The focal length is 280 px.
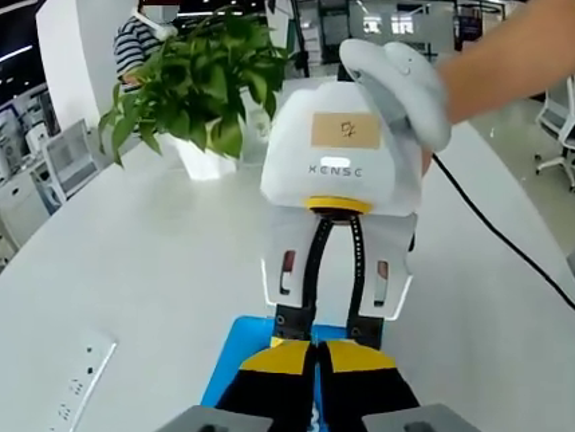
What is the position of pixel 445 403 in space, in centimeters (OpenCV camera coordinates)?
(12.9, 16.1, 17.3)

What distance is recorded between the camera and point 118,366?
10.00 inches

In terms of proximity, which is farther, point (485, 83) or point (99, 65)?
point (99, 65)

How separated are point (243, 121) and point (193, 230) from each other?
21.2 centimetres

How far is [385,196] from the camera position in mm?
99

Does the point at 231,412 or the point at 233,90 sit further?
the point at 233,90

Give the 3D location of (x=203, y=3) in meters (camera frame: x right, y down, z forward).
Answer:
(-1.726, -4.008, 4.097)

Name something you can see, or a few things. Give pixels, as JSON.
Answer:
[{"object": "white pot", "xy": [204, 156]}]

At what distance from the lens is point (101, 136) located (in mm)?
439

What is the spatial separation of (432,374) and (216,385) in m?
0.184

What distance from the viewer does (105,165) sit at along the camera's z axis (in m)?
2.086

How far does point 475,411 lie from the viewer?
0.156 meters

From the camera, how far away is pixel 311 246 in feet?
0.538

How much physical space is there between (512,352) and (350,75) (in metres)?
0.280

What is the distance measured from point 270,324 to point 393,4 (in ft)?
20.206

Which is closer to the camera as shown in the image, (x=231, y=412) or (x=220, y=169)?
(x=231, y=412)

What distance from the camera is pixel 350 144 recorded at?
9.5 cm

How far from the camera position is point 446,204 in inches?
15.18
